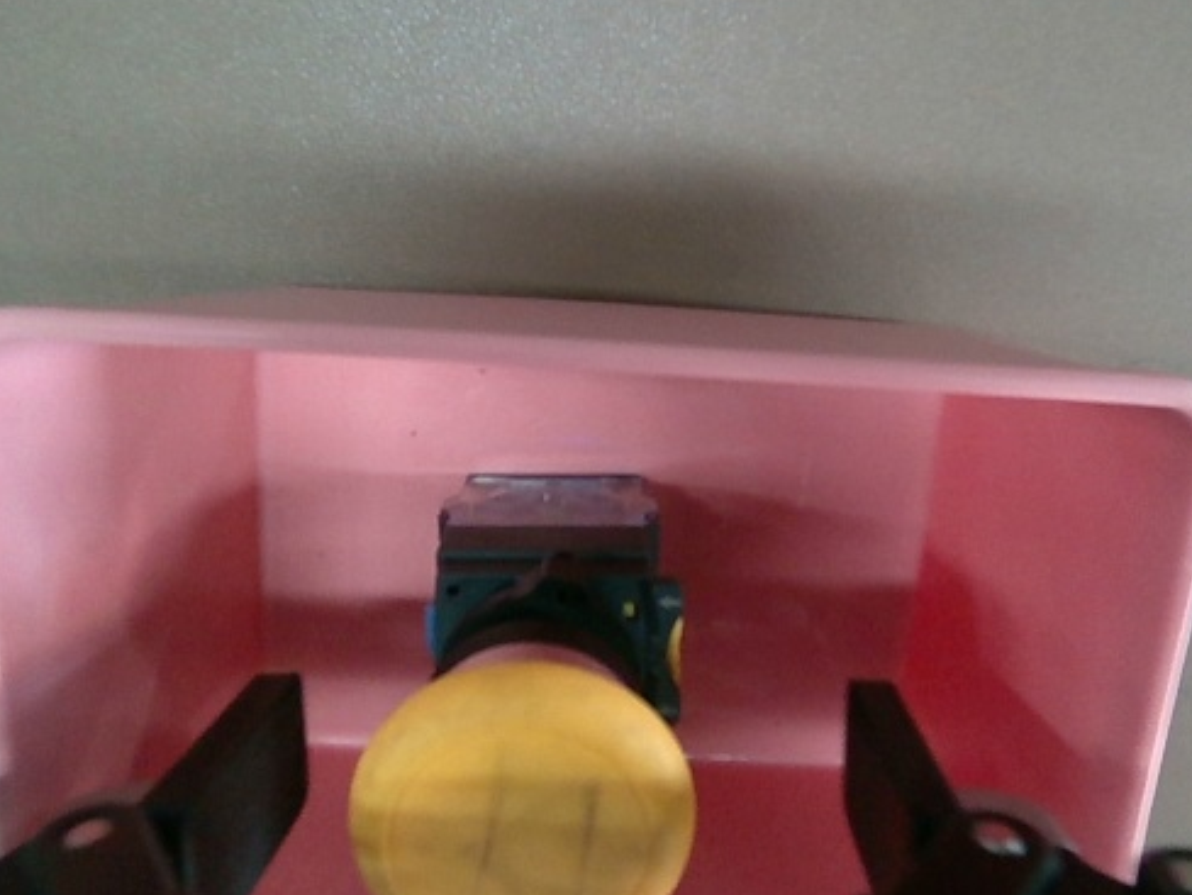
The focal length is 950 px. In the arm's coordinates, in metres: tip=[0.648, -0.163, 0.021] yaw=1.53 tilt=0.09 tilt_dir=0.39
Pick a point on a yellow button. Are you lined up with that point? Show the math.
Yellow button: pixel (522, 810)
Going straight down, the gripper lands at: (587, 632)
Error right in the image ≈ -0.005 m
Error up in the image ≈ 0.022 m, ignoring height (the point only appears below the landing spot because of the viewpoint)
Image right, in the arm's axes = (cos(yaw), sin(yaw)) = (cos(1.53), sin(1.53)) = (0.041, 0.999)
Image up, in the arm's axes = (-sin(yaw), cos(yaw)) = (-0.999, 0.041)
Move = error right × image right + error up × image up = -0.005 × (0.041, 0.999) + 0.022 × (-0.999, 0.041) = (-0.022, -0.004) m
Target = tip + move = (0.648, -0.163) + (-0.022, -0.004) = (0.626, -0.167) m
Length of the move = √((-0.022)² + (-0.004)²) = 0.022 m
Lined up (within 0.02 m)? 0.022 ≥ 0.02, so no
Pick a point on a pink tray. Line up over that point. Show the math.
Pink tray: pixel (106, 481)
Going straight down, the gripper lands at: (587, 632)
Error right in the image ≈ -0.062 m
Error up in the image ≈ 0.051 m
Image right, in the arm's axes = (cos(yaw), sin(yaw)) = (cos(1.53), sin(1.53)) = (0.041, 0.999)
Image up, in the arm's axes = (-sin(yaw), cos(yaw)) = (-0.999, 0.041)
Move = error right × image right + error up × image up = -0.062 × (0.041, 0.999) + 0.051 × (-0.999, 0.041) = (-0.053, -0.060) m
Target = tip + move = (0.648, -0.163) + (-0.053, -0.060) = (0.595, -0.223) m
Length of the move = √((-0.053)² + (-0.060)²) = 0.080 m
Lined up already (within 0.02 m)? 0.080 ≥ 0.02, so no
